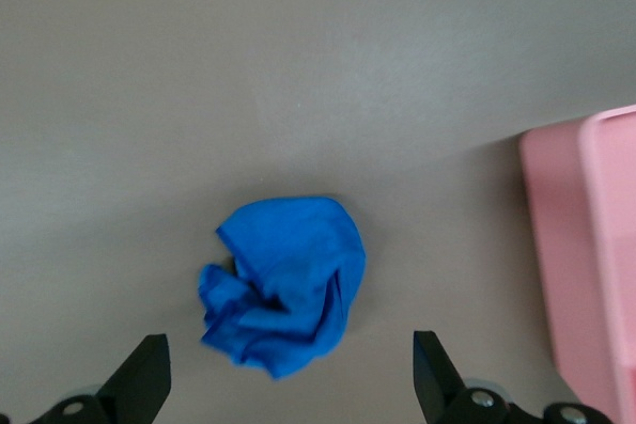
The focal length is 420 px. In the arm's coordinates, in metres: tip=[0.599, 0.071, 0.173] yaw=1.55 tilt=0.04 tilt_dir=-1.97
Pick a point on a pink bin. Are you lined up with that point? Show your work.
Pink bin: pixel (590, 167)
Spot straight below the gripper: (310, 248)
Error right in the picture ≈ 0.168 m
Error up in the picture ≈ 0.063 m
Picture right, in the arm's axes = (cos(yaw), sin(yaw)) = (cos(1.55), sin(1.55)) = (0.021, 1.000)
Picture up, in the arm's axes = (-sin(yaw), cos(yaw)) = (-1.000, 0.021)
Move = error right * picture right + error up * picture up = 0.168 * (0.021, 1.000) + 0.063 * (-1.000, 0.021) = (-0.059, 0.169) m
New position = tip + move = (0.599, 0.071) + (-0.059, 0.169) = (0.540, 0.240) m
Distance to move = sqrt((-0.059)^2 + 0.169^2) = 0.179 m
Lined up (within 0.02 m)? 0.179 >= 0.02, so no
